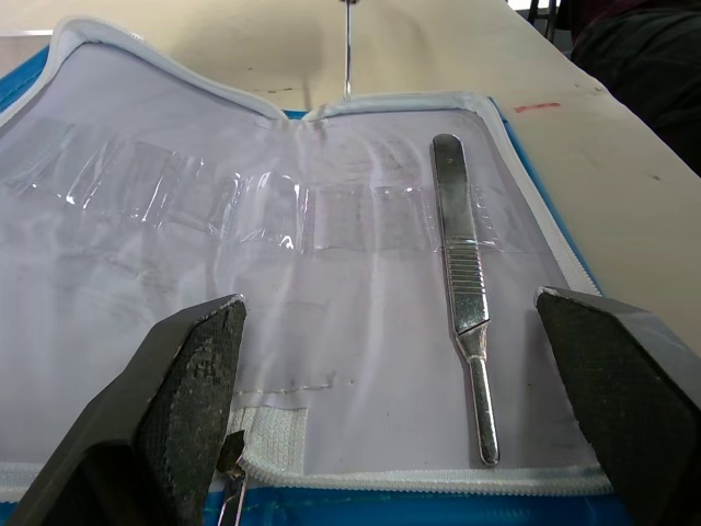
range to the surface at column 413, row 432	8.0 centimetres
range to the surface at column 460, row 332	9.6 centimetres
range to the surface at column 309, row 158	14.7 centimetres
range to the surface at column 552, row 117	17.8 centimetres
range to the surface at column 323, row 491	7.5 centimetres
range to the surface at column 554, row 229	11.9 centimetres
